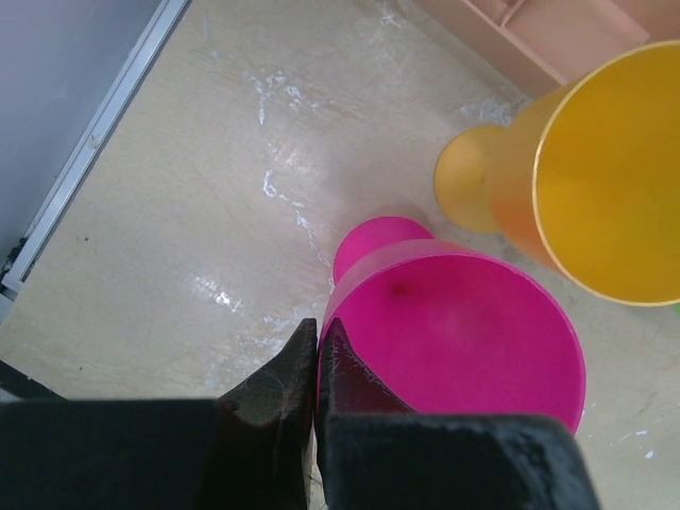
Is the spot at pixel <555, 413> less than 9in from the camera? yes
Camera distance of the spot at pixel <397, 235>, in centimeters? That's 27.0cm.
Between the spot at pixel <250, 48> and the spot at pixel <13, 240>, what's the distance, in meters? Close to 0.227m.
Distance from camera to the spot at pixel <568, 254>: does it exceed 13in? no
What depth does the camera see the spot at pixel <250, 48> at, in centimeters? About 27.3cm from the camera.
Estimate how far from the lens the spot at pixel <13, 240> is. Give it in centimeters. About 30.7cm.
